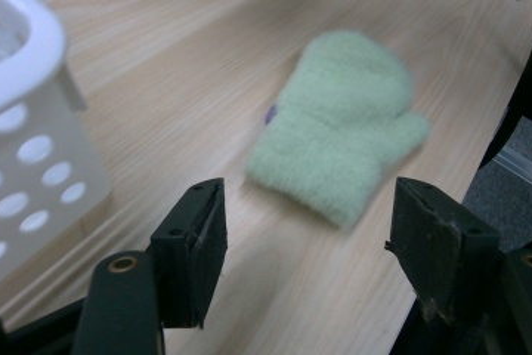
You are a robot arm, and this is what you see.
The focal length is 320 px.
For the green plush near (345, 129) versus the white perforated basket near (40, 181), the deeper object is the green plush.
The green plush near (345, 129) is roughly 8cm across.
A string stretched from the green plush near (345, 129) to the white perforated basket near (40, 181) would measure 13cm.
